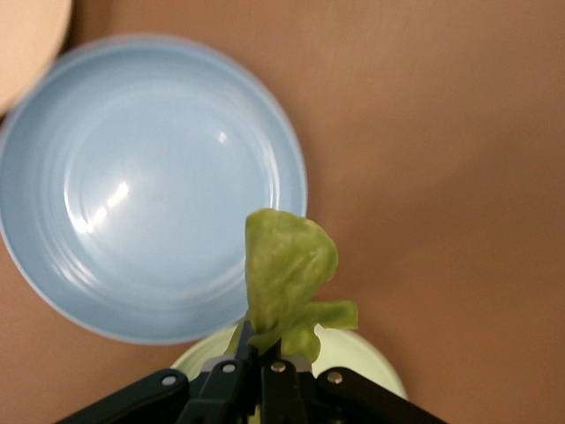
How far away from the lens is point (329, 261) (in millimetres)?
148

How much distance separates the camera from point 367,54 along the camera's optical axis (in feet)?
0.788

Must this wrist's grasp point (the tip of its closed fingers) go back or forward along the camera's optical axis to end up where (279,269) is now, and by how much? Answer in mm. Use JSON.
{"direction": "back", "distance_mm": 27}

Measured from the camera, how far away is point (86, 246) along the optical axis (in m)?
0.233

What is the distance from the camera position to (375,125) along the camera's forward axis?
0.809 feet

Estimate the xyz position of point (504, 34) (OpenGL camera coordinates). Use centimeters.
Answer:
(16.0, 13.0, -24.6)

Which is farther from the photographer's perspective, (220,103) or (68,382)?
(68,382)

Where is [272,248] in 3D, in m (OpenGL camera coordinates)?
(-0.005, -0.014, -0.138)

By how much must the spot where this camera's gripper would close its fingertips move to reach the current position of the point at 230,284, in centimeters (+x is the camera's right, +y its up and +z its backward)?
(-2.7, 0.9, -7.8)

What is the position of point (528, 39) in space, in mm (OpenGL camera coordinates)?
(178, 127, -248)

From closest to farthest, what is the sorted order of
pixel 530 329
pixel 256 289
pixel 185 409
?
1. pixel 185 409
2. pixel 256 289
3. pixel 530 329

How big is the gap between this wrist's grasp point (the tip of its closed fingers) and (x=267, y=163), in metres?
0.115

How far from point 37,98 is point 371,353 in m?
0.275

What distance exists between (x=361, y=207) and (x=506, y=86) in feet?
0.460

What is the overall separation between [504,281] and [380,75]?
187 millimetres

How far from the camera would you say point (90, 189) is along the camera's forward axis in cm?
23.2

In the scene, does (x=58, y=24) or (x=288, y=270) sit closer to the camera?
(x=288, y=270)

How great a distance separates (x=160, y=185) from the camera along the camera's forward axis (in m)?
0.235

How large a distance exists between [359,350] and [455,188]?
0.457 ft

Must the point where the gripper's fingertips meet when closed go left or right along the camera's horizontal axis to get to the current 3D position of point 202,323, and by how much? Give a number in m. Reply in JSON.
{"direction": "left", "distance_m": 0.045}

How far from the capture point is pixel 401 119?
0.248m

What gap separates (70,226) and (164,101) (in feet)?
0.350

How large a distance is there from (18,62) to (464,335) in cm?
37.3

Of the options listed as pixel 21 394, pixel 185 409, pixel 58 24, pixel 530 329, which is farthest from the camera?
pixel 530 329

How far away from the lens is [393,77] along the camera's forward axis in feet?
0.799

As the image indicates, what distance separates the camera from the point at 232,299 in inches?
9.37
